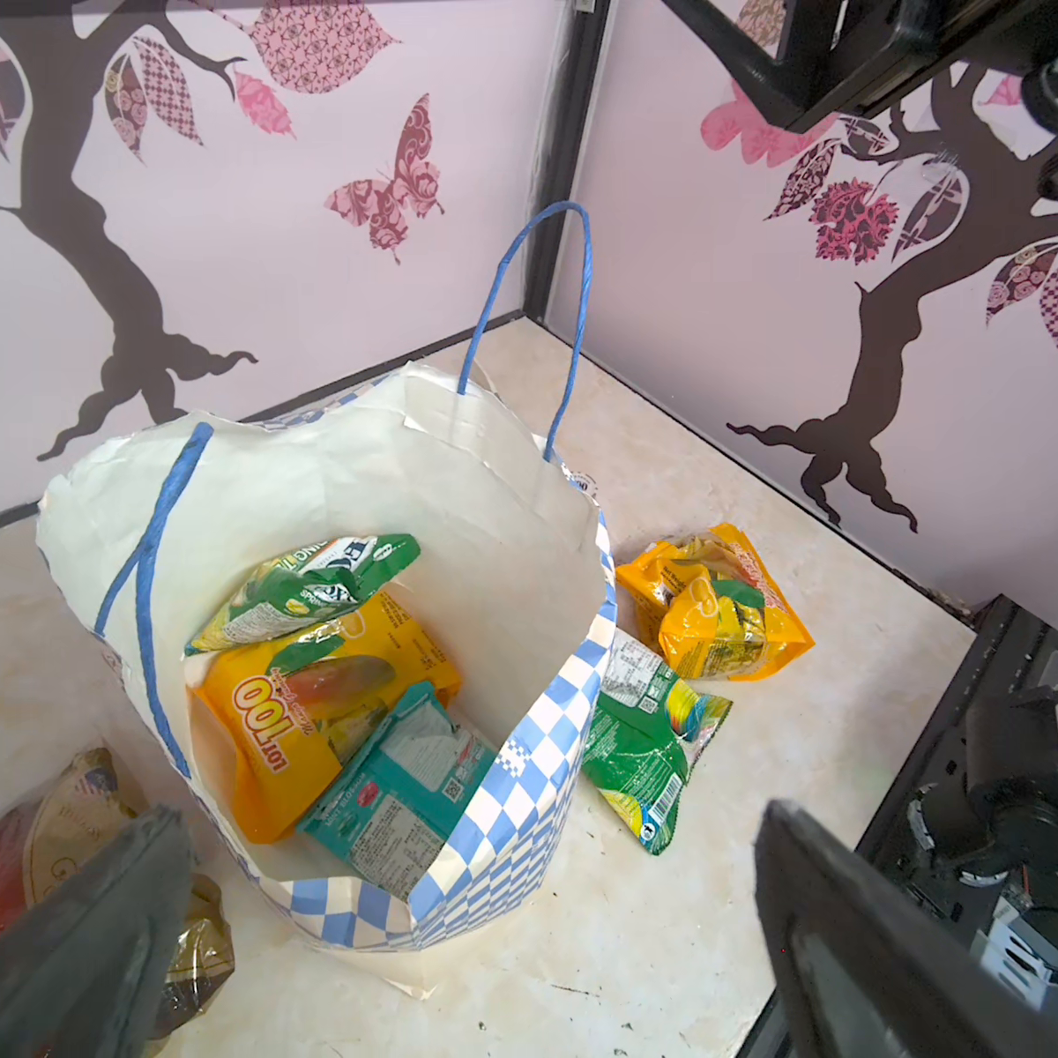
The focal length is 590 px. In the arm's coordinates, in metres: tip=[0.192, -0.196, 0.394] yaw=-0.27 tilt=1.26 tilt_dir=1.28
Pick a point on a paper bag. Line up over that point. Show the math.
Paper bag: at (526, 824)
Spot straight below the gripper: below the picture
Error right in the picture ≈ 0.037 m
Error up in the picture ≈ 0.051 m
Picture right, in the arm's axes = (cos(yaw), sin(yaw)) = (cos(-0.27), sin(-0.27)) = (0.964, -0.267)
Picture up, in the arm's axes = (-sin(yaw), cos(yaw)) = (0.267, 0.964)
Move = error right × picture right + error up × picture up = 0.037 × (0.964, -0.267) + 0.051 × (0.267, 0.964) = (0.049, 0.039) m
Target = tip + move = (0.192, -0.196) + (0.049, 0.039) = (0.241, -0.157) m
Distance to move = √(0.049² + 0.039²) = 0.063 m
Lined up to begin with (within 0.02 m)? 0.063 ≥ 0.02, so no
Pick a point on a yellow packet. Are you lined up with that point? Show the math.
Yellow packet: at (323, 704)
Spot straight below the gripper: below the picture
Error right in the picture ≈ -0.080 m
Error up in the picture ≈ 0.192 m
Picture right, in the arm's axes = (cos(yaw), sin(yaw)) = (cos(-0.27), sin(-0.27)) = (0.964, -0.267)
Picture up, in the arm's axes = (-sin(yaw), cos(yaw)) = (0.267, 0.964)
Move = error right × picture right + error up × picture up = -0.080 × (0.964, -0.267) + 0.192 × (0.267, 0.964) = (-0.026, 0.206) m
Target = tip + move = (0.192, -0.196) + (-0.026, 0.206) = (0.166, 0.010) m
Distance to move = √((-0.026)² + 0.206²) = 0.208 m
Lined up (within 0.02 m)? 0.208 ≥ 0.02, so no
